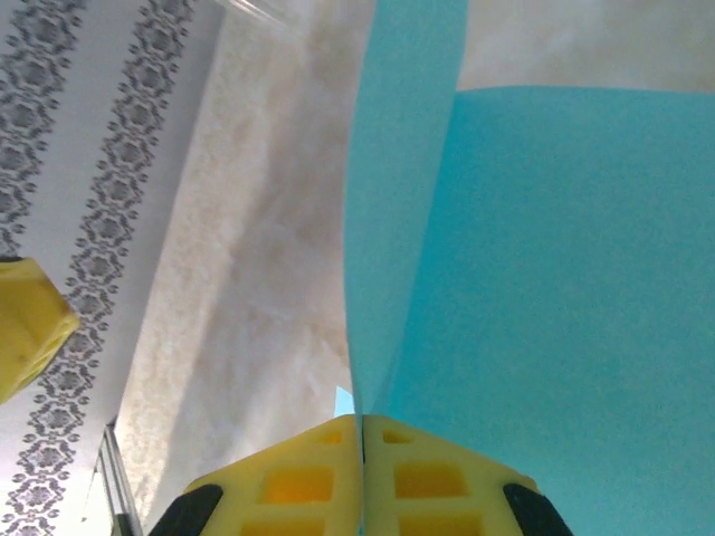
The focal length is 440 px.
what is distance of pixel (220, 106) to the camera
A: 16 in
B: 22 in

B

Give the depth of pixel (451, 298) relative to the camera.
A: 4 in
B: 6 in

B

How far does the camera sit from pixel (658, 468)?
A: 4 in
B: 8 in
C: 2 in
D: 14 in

A

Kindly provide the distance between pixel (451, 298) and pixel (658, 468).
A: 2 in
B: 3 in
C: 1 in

B

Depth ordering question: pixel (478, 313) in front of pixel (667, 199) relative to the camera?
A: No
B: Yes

A

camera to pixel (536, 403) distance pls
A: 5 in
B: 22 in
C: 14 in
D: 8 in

A

